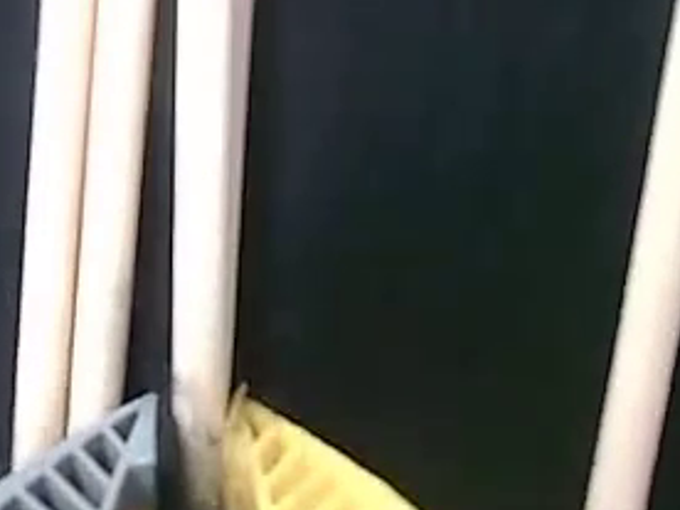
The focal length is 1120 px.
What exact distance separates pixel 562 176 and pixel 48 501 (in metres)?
0.063

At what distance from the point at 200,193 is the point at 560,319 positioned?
0.041 meters

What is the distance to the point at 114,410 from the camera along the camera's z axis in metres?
0.130

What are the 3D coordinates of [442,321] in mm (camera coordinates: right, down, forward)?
(11, 7, 124)

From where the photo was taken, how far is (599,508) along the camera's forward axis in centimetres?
12.8

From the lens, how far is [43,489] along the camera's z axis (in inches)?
4.30

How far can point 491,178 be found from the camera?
0.120 m

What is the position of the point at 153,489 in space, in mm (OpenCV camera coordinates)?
(-19, 24, 115)

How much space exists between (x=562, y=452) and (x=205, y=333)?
0.042 metres

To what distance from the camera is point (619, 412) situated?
0.411 feet

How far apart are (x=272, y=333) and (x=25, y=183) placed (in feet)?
0.107

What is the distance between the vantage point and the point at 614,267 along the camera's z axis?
122mm

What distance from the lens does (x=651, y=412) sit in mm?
125

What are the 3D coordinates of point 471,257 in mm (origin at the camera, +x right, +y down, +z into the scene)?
(14, 0, 122)

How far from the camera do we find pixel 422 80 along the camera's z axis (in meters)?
0.118

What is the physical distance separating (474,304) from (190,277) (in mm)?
32

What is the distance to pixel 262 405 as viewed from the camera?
0.128 m
